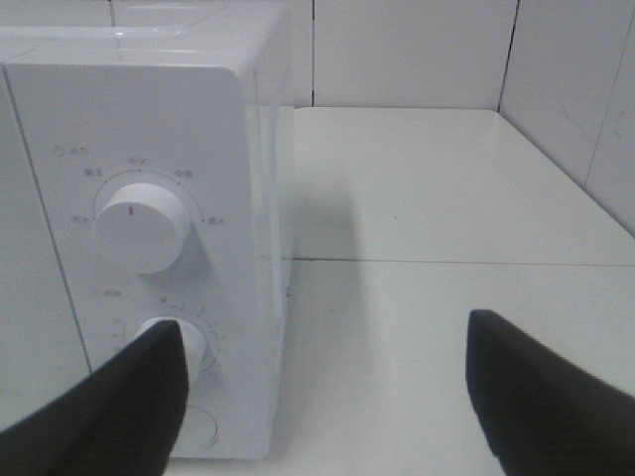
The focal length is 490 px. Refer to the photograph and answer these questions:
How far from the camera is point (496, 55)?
804 millimetres

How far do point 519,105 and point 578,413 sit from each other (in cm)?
74.9

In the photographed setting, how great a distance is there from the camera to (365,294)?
41.8 cm

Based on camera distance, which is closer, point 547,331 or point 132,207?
point 132,207

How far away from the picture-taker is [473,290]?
423mm

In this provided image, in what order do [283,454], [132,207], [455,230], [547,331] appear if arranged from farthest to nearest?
[455,230], [547,331], [283,454], [132,207]

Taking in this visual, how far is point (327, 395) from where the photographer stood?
0.33m

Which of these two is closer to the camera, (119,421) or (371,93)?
(119,421)

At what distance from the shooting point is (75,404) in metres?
0.08

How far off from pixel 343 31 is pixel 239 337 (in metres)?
0.64

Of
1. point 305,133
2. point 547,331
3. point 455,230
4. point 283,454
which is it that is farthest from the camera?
point 305,133

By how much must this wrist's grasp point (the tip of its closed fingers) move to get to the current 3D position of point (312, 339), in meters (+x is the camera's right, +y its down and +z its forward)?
(-0.005, 0.059, 0.251)

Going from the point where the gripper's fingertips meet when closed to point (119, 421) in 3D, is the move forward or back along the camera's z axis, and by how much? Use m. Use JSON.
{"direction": "back", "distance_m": 0.031}

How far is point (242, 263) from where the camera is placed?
229 millimetres

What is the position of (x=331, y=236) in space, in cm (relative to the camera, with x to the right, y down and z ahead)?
(1.4, 1.7, 49.5)

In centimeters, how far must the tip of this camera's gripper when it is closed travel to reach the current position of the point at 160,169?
12.2

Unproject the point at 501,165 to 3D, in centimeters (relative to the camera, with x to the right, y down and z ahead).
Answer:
(24.0, -7.2, 65.2)

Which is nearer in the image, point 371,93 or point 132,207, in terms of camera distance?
point 132,207

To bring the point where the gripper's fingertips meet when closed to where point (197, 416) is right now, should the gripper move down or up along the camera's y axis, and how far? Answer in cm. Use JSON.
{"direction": "down", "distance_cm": 7.4}

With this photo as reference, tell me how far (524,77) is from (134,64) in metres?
0.68

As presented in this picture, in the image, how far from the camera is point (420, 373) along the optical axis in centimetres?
34.4

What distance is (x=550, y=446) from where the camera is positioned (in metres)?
0.08

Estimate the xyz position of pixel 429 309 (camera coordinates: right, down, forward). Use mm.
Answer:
(90, 73, 401)

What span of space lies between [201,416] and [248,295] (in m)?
0.08

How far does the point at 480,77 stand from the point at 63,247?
746mm

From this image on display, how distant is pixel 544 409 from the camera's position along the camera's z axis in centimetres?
8.6

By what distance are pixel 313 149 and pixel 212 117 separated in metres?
0.50
